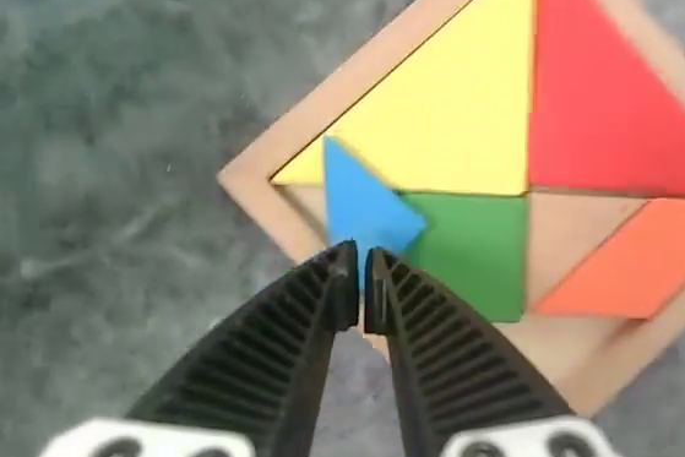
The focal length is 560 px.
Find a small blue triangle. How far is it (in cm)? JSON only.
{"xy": [365, 213], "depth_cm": 15.0}
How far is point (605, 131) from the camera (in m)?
0.159
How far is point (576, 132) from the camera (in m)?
0.157
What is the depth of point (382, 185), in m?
0.150
